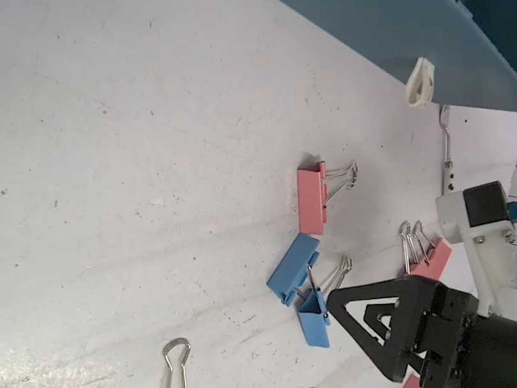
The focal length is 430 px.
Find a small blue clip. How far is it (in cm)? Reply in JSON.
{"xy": [285, 281], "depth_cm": 33.8}
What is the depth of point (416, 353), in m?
0.27
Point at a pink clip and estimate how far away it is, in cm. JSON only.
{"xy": [310, 180], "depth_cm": 33.6}
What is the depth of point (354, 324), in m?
0.30
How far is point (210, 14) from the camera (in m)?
0.26
